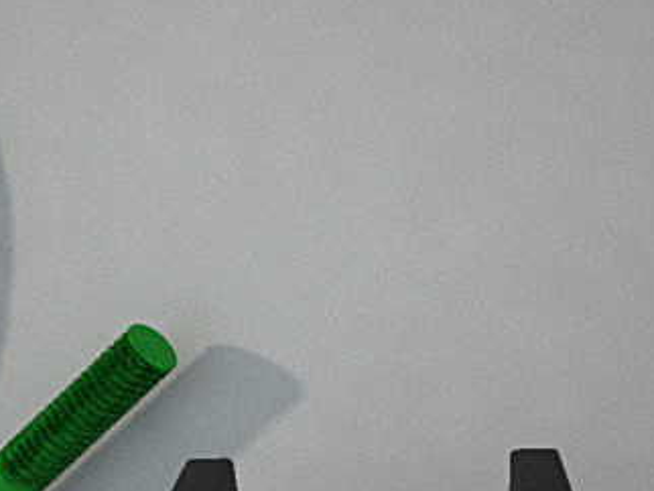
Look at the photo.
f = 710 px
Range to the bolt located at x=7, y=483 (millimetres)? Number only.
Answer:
189
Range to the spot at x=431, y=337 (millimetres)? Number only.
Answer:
171
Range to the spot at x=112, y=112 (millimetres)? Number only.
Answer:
225
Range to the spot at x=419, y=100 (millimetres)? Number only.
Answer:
184
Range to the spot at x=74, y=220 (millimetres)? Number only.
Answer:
223
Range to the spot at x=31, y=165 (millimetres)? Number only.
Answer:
234
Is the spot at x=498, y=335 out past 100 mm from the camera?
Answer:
Yep
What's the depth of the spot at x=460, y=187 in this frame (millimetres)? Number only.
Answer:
175
